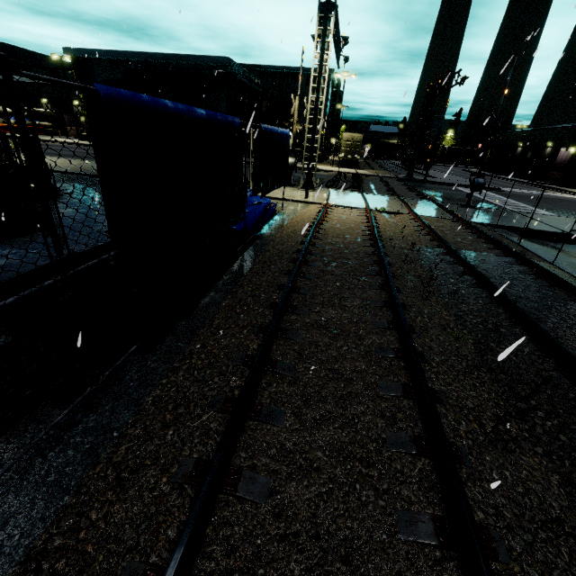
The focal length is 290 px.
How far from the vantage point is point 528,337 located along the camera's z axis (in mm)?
5023

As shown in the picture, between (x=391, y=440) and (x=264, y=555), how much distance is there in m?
1.61

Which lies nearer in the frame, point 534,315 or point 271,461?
point 271,461

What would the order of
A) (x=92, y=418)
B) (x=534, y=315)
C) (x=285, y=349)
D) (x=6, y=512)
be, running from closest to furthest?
(x=6, y=512)
(x=92, y=418)
(x=285, y=349)
(x=534, y=315)

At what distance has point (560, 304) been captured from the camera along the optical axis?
6387 millimetres

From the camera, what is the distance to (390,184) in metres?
27.2

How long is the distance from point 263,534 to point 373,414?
1.68m

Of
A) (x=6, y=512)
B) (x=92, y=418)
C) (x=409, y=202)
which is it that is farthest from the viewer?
(x=409, y=202)

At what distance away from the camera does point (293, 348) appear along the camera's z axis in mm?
4246

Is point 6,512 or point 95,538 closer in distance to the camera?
point 95,538

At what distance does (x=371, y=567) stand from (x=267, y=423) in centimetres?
141

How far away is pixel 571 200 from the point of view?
1137 inches

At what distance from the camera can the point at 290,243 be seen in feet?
28.2

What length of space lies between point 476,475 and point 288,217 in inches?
417

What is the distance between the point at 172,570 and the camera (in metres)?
1.84

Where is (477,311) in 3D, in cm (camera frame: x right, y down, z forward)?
(385, 48, 586)

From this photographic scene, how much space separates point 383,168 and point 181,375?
4635 cm

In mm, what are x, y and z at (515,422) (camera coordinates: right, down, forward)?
(2785, 1649, 3529)

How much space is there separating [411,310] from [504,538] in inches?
142

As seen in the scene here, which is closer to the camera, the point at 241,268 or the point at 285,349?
the point at 285,349

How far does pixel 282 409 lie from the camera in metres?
3.28

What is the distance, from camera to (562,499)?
276 centimetres

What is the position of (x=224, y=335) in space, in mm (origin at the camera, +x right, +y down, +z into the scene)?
(-986, 734, 4477)
